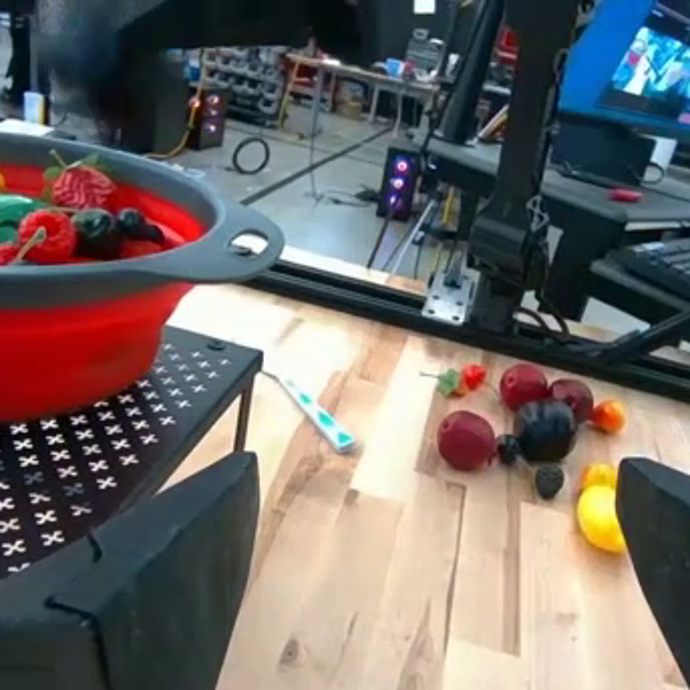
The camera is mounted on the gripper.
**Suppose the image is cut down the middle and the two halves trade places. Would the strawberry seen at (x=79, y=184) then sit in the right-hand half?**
yes

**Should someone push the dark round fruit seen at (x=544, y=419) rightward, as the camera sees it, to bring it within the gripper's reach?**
no

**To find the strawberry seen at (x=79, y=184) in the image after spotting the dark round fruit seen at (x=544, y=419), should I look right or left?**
left

